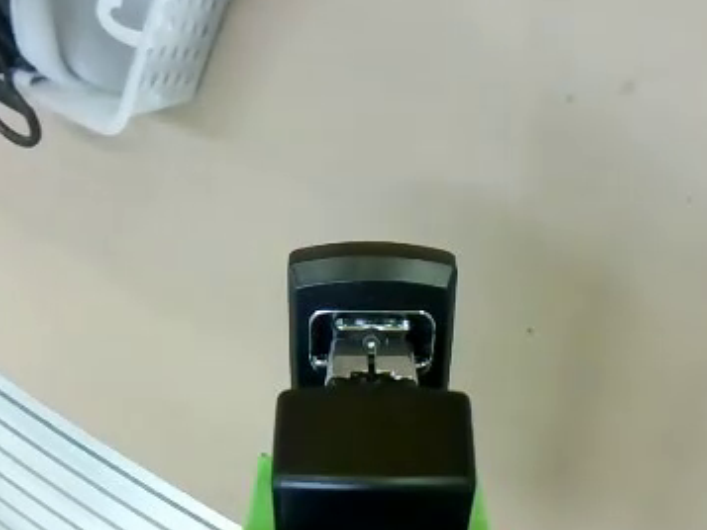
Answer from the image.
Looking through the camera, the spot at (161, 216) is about 345 mm away.
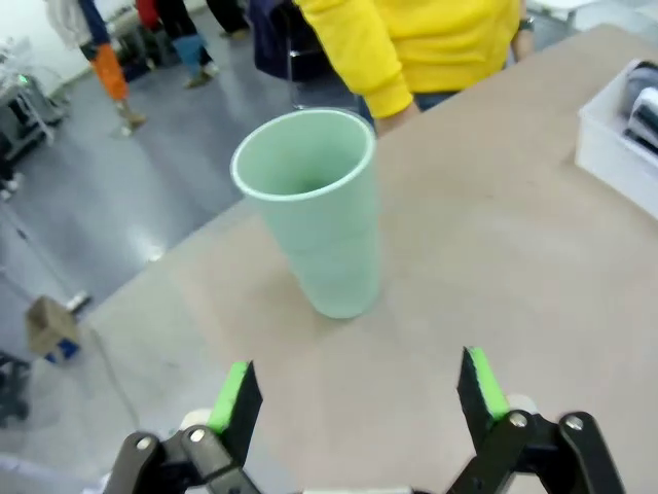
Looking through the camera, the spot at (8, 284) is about 1897 mm away.
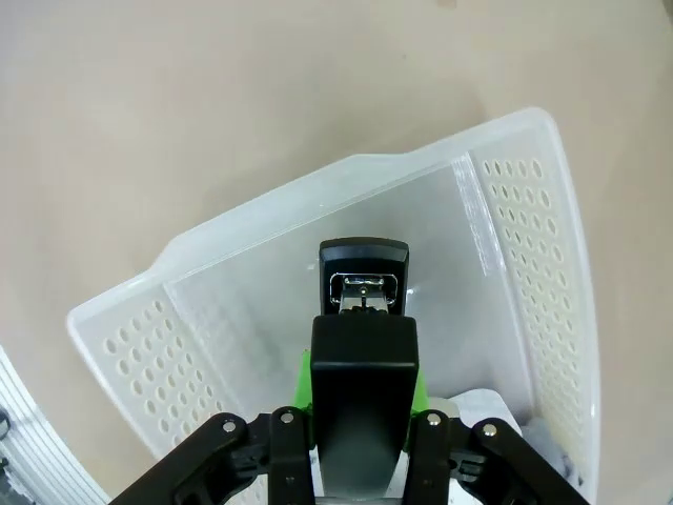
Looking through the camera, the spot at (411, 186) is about 196 mm away.
